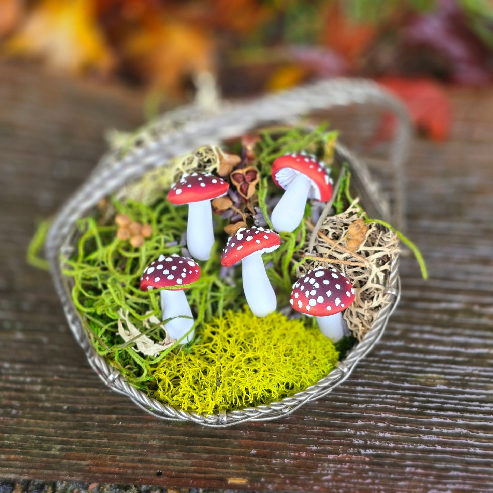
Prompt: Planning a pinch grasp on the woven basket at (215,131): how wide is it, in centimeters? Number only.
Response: 8.7

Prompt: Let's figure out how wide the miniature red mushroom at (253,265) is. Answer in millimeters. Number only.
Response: 16

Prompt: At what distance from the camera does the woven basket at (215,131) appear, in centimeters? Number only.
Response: 17.2

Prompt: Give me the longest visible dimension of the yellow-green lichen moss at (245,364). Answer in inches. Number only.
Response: 1.9

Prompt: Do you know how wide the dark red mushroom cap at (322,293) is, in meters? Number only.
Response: 0.016

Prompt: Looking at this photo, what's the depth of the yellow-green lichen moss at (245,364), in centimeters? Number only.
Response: 17.6

